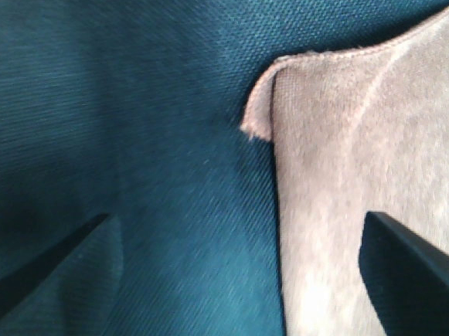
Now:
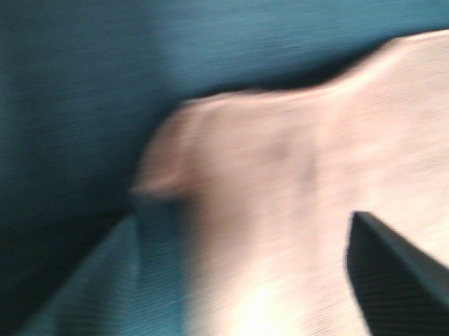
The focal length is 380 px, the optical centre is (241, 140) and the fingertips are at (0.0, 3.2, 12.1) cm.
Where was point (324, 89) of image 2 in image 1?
[383, 47]
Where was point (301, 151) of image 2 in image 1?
[358, 102]
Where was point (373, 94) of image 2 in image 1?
[424, 53]
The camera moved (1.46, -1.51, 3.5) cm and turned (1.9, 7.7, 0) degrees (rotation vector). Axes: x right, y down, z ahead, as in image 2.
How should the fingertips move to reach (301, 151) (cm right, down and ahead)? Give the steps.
In image 1: (358, 102)
Lens distortion: small
Corrected for the turn = (358, 102) rotated by (-1.9, -7.7, 0) degrees = (304, 116)
Shift in y = 116 - 151 = -35 px
Pixels from centre = 116 - 140 = -24 px
Depth = (focal length · move down - pixels from centre · move ahead) / shift = (380 · (-1.51) - (-24) · 3.5) / (-35) = (-573.8 - (-84)) / (-35) = -489.8 / (-35) = 14.0 cm
Right of the camera = (x - centre x) · depth / focal length = (301 - 241) · 14.0 / 380 = 2.2 cm
Down from the camera = (y - centre y) · depth / focal length = (151 - 140) · 14.0 / 380 = 0.4 cm
From the fingertips = (right, down, depth) - fingertips = (2.2, 0.4, 14.0) - (0.0, 3.2, 12.1) = (2.2, -2.8, 1.9) cm
Between the fingers? no
